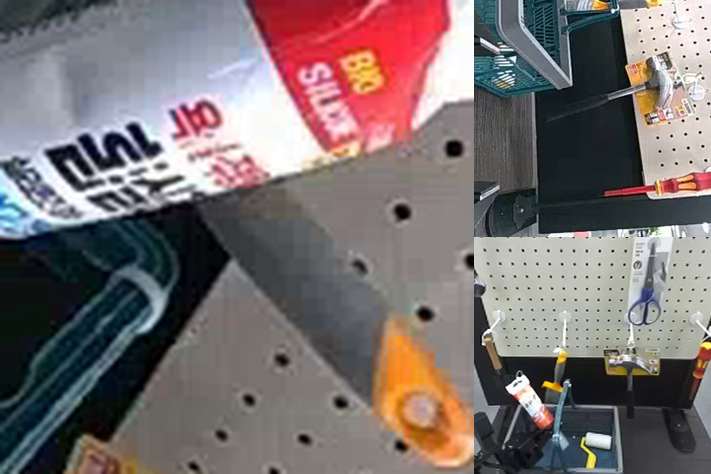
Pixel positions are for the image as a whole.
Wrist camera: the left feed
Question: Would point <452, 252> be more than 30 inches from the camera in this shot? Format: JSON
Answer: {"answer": false}

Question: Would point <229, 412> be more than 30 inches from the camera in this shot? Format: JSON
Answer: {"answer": false}

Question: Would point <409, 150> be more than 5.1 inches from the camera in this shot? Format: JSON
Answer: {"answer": true}

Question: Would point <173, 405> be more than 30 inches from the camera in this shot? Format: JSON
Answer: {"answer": false}

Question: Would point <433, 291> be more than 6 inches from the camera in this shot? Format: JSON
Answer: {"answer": true}

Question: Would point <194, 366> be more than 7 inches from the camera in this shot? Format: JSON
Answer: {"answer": true}

